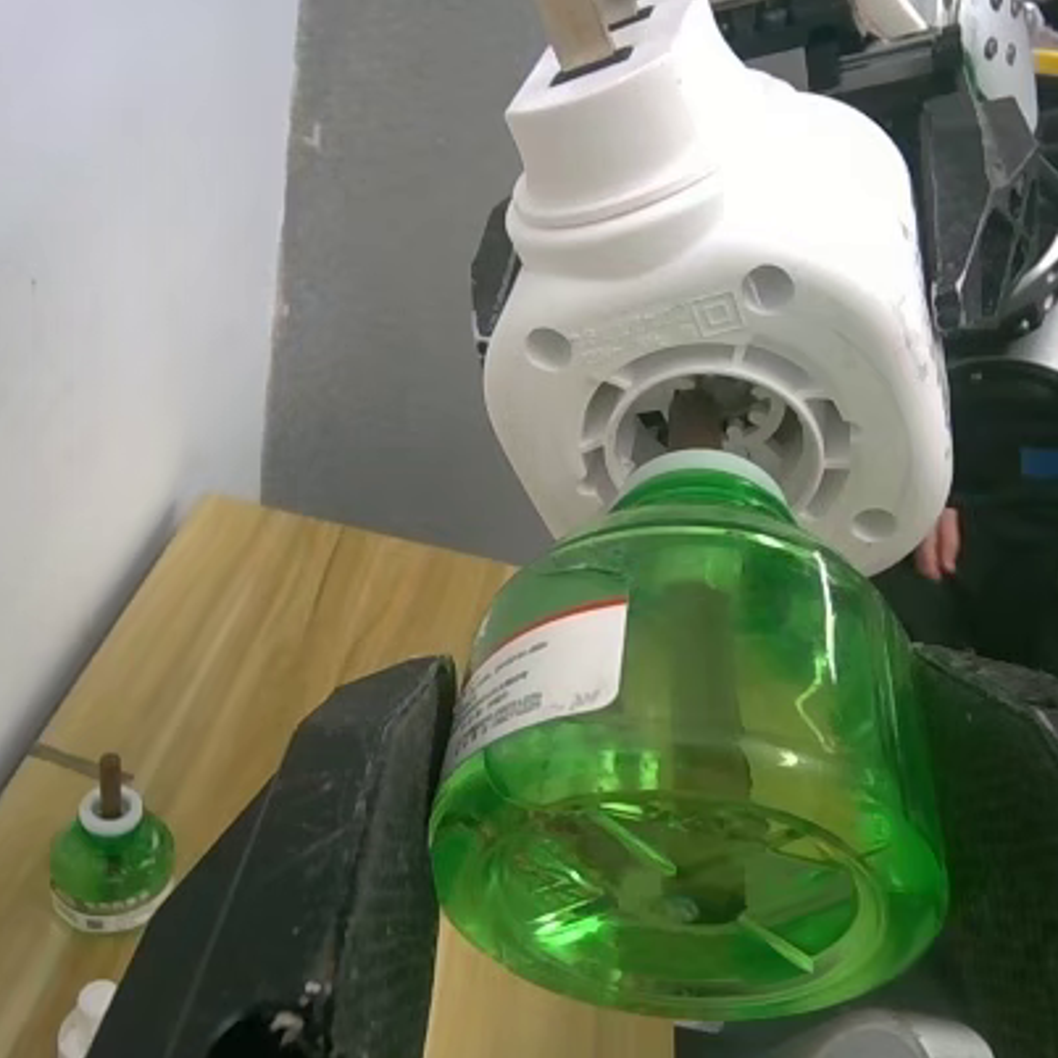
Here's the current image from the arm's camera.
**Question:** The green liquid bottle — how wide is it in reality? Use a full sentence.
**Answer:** The breadth of the green liquid bottle is about 1.6 inches.

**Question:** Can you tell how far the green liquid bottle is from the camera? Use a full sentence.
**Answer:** The green liquid bottle is at a depth of 3.0 inches.

